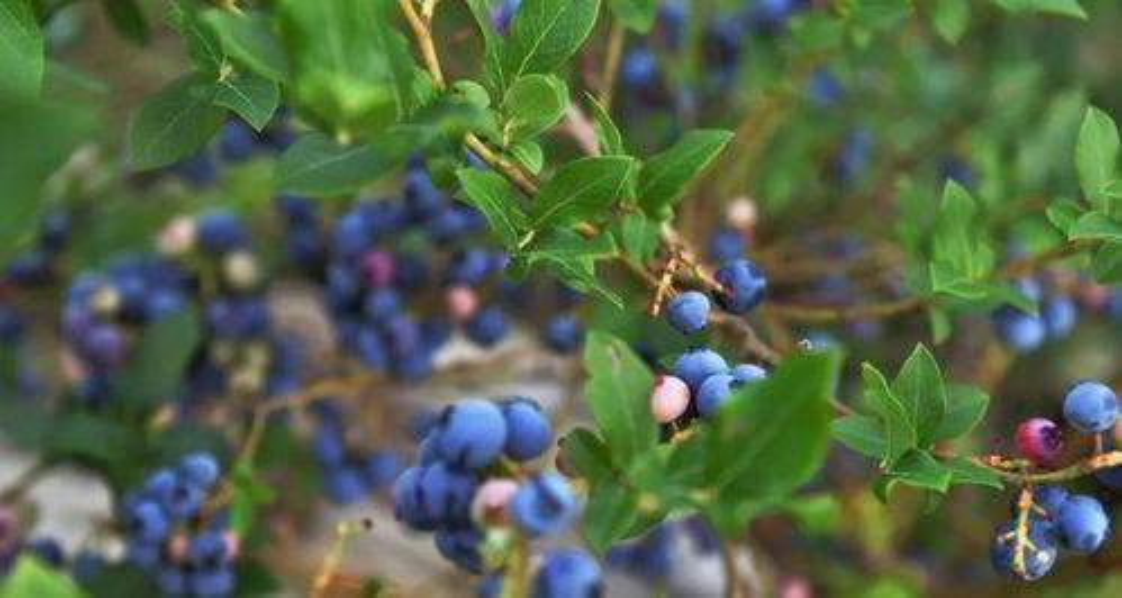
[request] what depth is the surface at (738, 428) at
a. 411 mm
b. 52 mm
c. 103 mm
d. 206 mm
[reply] a
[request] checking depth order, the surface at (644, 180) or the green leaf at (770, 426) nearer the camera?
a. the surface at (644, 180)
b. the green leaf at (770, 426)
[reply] b
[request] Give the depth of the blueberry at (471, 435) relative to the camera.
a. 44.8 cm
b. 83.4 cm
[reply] a
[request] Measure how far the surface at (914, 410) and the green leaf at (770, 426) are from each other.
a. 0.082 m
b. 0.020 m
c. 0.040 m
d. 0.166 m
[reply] a
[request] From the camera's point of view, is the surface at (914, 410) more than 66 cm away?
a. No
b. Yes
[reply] a
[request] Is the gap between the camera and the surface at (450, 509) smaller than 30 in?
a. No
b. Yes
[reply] b
